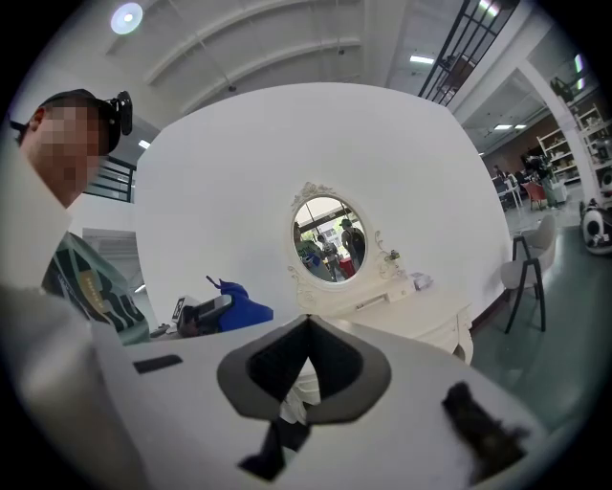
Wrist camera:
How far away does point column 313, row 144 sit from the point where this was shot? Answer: 851 mm
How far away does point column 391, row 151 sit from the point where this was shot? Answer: 808 mm
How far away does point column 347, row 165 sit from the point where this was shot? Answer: 832 mm
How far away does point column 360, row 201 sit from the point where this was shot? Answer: 822 mm
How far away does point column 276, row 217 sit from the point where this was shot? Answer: 865 mm
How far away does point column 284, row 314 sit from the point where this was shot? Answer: 864 mm
